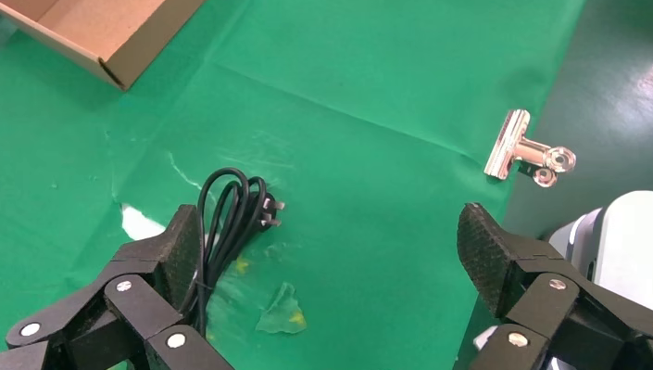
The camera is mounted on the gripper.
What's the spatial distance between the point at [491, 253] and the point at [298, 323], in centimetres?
About 23.7cm.

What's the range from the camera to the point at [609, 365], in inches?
About 3.9in.

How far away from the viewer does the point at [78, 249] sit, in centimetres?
About 36.4cm.

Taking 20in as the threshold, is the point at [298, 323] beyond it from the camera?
No.

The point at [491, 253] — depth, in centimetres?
About 13.1cm.

